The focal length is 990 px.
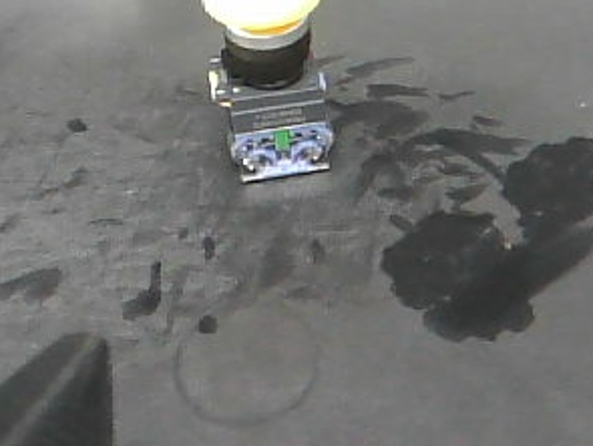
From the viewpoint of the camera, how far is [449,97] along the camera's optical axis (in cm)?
39.0

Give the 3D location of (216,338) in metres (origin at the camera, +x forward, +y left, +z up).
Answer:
(0.318, 0.025, -0.036)

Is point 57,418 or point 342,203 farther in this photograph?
point 342,203

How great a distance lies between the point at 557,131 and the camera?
1.221ft

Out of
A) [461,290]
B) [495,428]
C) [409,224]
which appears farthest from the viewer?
[409,224]

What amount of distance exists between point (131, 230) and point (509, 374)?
13.9 cm

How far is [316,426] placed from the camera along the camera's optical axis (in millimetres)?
293

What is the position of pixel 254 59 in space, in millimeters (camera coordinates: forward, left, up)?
(326, 14, 54)

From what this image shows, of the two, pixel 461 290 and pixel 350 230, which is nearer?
pixel 461 290

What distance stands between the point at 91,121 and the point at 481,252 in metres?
0.161

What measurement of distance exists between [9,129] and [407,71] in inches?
6.19

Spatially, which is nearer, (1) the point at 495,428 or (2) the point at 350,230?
(1) the point at 495,428

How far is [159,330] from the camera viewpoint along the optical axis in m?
0.322

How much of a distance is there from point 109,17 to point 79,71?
3.9 centimetres

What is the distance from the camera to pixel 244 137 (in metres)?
0.349

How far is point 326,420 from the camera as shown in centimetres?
29.5

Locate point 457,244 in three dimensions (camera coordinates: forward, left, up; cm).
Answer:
(33.7, -5.5, -0.7)

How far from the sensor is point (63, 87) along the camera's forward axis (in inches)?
16.06

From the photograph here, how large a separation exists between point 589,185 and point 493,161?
0.036m

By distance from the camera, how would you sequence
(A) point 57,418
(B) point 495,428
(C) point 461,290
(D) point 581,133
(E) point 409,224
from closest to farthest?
1. (A) point 57,418
2. (B) point 495,428
3. (C) point 461,290
4. (E) point 409,224
5. (D) point 581,133

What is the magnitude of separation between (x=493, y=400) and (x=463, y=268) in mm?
51

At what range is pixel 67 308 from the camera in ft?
1.082

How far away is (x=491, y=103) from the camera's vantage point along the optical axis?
385 millimetres
